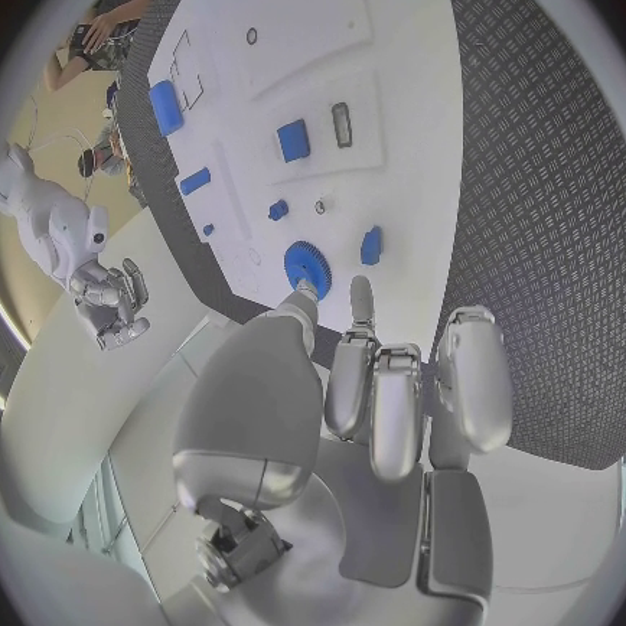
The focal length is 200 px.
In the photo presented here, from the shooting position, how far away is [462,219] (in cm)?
11.1

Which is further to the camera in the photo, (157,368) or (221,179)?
(157,368)

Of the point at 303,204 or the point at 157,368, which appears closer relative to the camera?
the point at 303,204

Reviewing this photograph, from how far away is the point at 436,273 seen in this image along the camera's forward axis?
0.14m

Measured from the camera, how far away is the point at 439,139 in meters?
0.09

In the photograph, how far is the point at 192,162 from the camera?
21.3 cm

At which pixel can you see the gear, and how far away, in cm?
(305,260), 18.9 cm

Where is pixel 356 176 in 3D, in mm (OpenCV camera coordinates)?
(31, -80, 129)

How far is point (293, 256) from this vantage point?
199mm

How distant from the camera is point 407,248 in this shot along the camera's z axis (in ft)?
0.46

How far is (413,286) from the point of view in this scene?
153mm

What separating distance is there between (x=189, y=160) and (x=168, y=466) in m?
1.30

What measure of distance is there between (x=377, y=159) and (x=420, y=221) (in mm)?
46

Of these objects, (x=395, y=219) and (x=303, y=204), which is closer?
(x=395, y=219)

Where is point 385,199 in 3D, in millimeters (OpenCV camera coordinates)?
(52, -66, 128)

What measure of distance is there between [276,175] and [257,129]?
0.129ft

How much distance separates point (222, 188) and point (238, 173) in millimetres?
37

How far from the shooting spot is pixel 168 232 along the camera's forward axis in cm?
39.9
